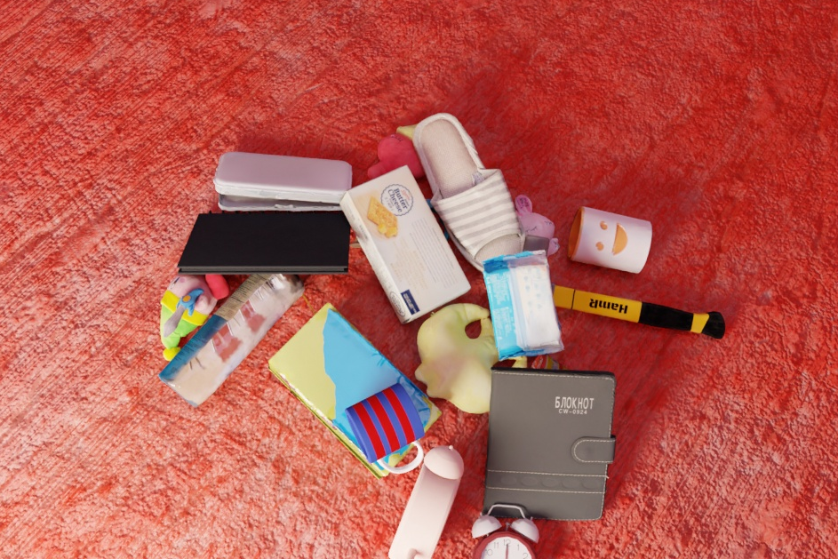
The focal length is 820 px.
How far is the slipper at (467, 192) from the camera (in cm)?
121.9
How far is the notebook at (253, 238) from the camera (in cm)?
118.1
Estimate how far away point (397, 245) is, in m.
1.158
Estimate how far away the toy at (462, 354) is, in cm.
114.6
